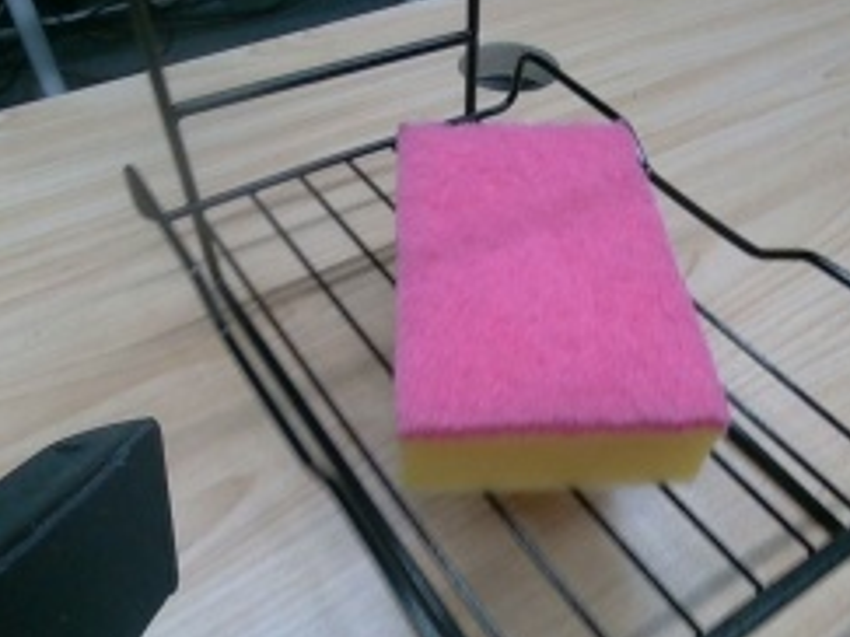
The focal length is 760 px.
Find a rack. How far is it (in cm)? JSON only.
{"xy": [578, 593], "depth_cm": 19.7}
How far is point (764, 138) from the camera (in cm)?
33.8
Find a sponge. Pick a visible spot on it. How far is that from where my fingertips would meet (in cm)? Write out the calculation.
Where the fingertips would meet: at (523, 456), depth ≈ 11.4 cm
Sponge: at (557, 386), depth ≈ 15.7 cm
Forward = object depth - fingertip depth = 15.7 - 11.4 = 4.3 cm
Right of the fingertips ≈ 1.1 cm
Down from the fingertips ≈ -1.2 cm
Total distance = sqrt(forward^2 + right^2 + down^2) = sqrt(4.3^2 + 1.1^2 + (-1.2)^2) = 4.6 cm
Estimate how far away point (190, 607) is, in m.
0.192
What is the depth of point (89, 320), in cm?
25.4
